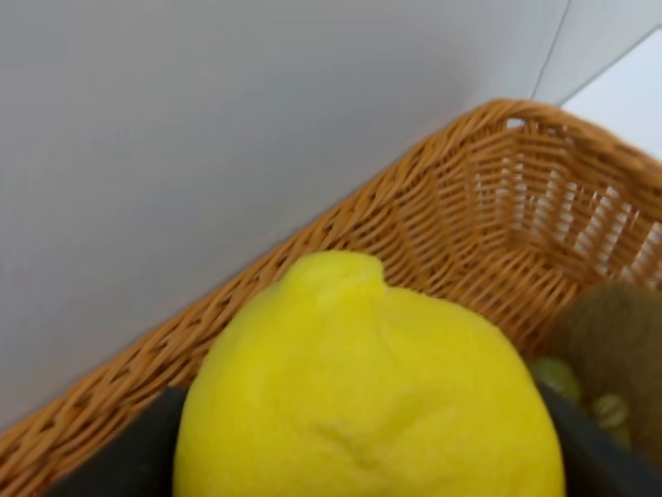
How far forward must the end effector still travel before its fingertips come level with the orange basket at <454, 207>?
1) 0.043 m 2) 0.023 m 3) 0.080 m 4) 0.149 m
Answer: 4)
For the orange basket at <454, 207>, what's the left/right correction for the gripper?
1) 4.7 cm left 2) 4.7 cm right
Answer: 2)
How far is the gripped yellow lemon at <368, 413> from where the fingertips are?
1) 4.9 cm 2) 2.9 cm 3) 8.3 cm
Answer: 1)
